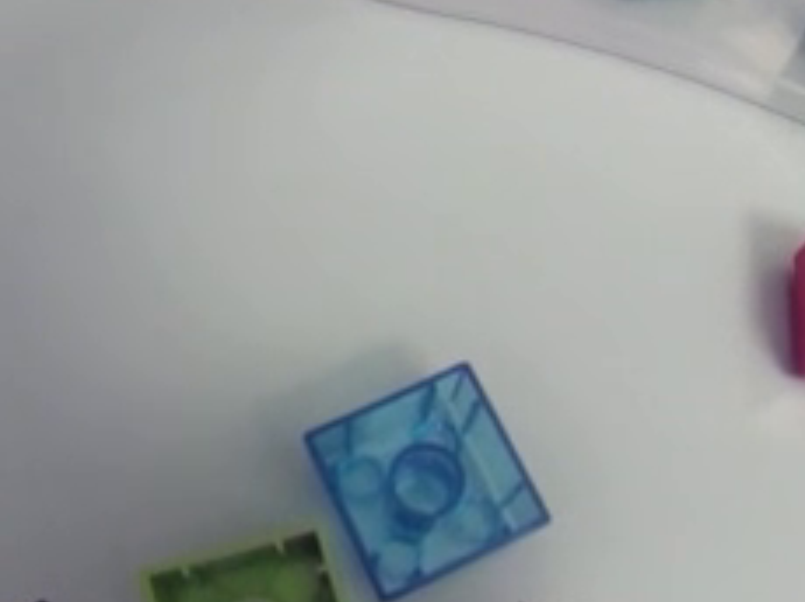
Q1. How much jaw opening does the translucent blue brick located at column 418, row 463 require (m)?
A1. 0.031m

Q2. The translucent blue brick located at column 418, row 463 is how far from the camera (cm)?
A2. 13.2cm

